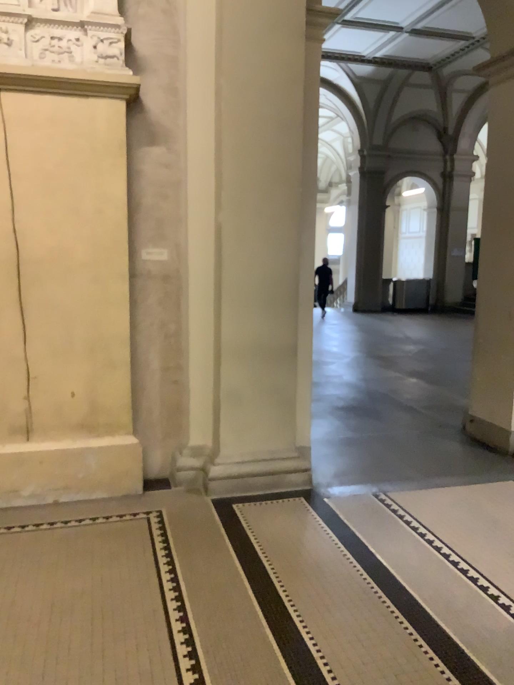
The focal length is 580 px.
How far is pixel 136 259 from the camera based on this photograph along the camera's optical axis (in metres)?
3.94

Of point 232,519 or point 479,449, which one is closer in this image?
point 232,519

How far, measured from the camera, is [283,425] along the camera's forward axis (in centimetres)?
408

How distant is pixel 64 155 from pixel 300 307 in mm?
1824

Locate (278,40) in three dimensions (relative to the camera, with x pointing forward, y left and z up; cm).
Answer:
(365, -14, 186)

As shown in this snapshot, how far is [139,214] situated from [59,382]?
4.03 feet

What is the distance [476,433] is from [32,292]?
3.57 m

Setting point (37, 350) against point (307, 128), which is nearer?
point (37, 350)

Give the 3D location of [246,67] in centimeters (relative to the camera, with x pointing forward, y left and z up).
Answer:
(358, 6, 166)

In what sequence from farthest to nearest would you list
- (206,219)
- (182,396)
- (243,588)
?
(182,396) > (206,219) > (243,588)

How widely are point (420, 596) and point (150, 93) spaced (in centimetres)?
331

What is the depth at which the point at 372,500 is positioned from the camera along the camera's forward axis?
3.79 metres

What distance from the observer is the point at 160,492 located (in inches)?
152

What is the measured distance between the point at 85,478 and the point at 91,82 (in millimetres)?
2470

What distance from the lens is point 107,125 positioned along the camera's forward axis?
3539 mm

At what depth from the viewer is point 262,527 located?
340 cm

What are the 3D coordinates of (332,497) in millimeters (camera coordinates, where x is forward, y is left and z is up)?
(3834, -503, -1079)

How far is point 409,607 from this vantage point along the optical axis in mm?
2621

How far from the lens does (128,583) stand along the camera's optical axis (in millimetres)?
2785

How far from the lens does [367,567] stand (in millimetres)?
2965

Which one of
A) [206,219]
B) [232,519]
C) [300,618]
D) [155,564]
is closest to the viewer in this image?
[300,618]

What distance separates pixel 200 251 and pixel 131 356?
34.8 inches

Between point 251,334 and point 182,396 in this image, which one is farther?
point 182,396
